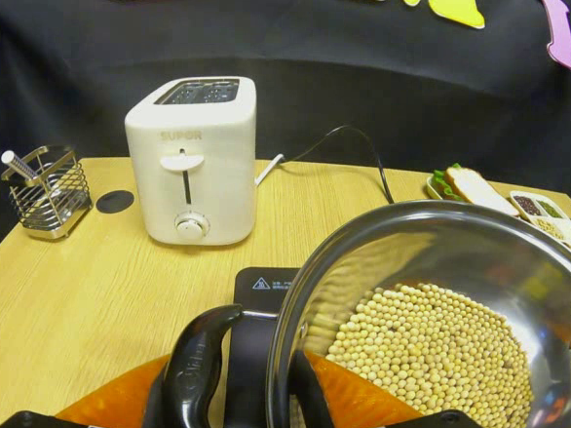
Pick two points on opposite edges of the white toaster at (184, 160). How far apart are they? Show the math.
True size: about 10.7 cm
Edge pixels: (132, 160), (254, 160)
Apparent size = 254 - 132 = 122 px
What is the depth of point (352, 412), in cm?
8.4
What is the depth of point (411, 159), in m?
0.560
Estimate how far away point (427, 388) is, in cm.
15.2
